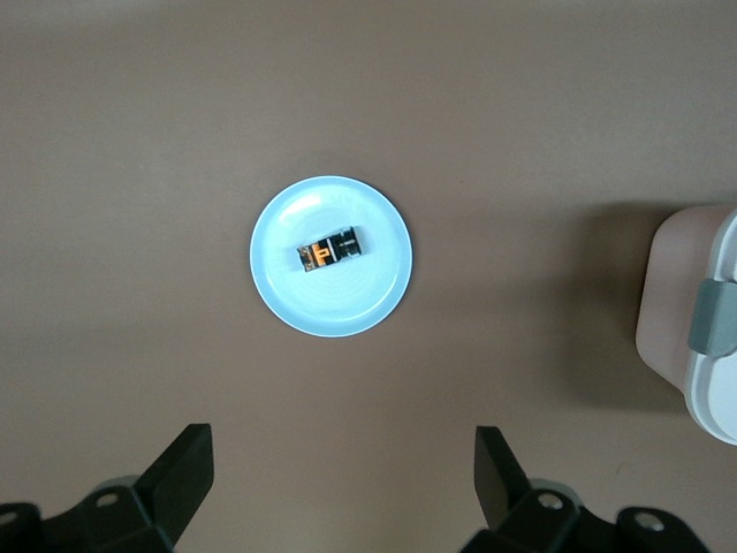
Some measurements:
- lateral move to align with the light blue plate near 336,300: Left by 0.032 m
- the light blue plate near 336,300 distance from viewpoint: 0.531 m
- vertical aim offset for the light blue plate near 336,300, gripper frame: Up by 0.008 m
